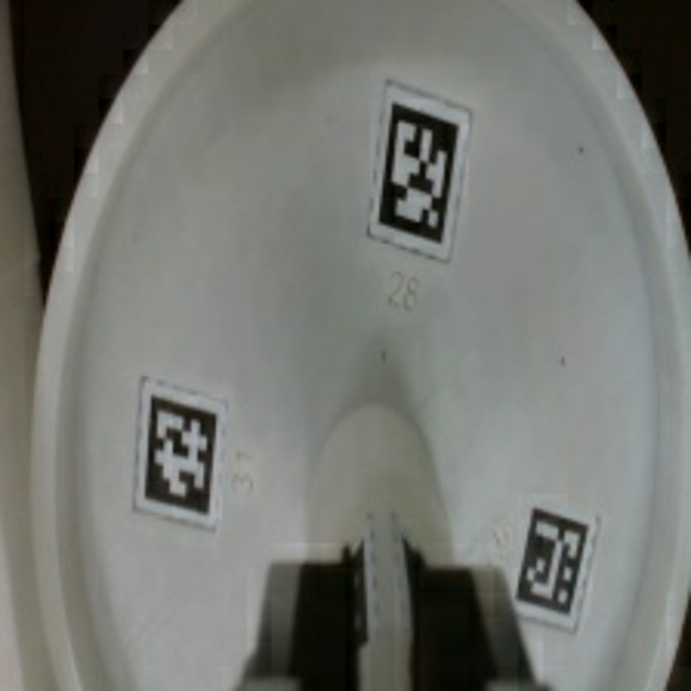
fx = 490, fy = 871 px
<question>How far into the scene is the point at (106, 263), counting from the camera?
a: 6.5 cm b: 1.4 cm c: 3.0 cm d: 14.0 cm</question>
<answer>d</answer>
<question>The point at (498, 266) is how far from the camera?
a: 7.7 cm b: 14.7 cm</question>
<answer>b</answer>
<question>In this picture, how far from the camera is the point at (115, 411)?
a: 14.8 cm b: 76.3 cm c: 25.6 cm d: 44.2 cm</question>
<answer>a</answer>
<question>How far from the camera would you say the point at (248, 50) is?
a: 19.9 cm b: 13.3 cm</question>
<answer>b</answer>
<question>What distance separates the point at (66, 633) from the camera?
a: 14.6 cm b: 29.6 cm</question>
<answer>a</answer>
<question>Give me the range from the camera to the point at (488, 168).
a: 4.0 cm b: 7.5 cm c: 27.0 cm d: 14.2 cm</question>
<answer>d</answer>
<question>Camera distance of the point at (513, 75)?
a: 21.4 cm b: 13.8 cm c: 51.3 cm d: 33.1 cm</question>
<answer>b</answer>
